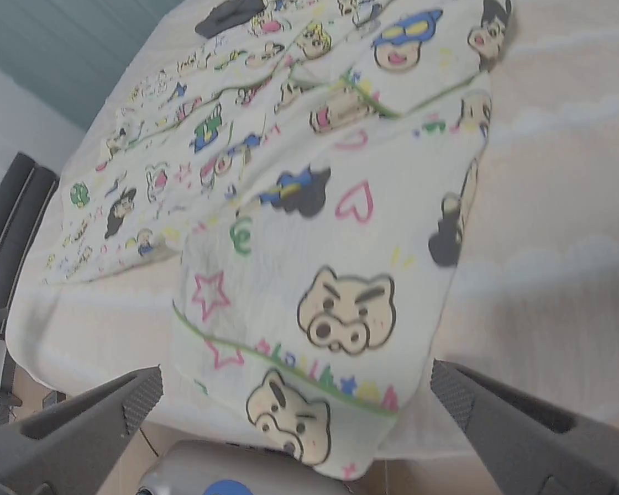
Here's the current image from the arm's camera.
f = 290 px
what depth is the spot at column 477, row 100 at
The depth is 14.5 cm.

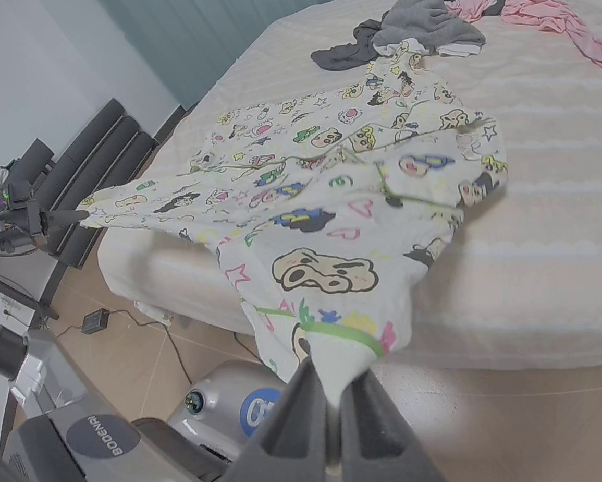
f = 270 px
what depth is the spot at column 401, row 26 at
The depth is 45.0 cm.

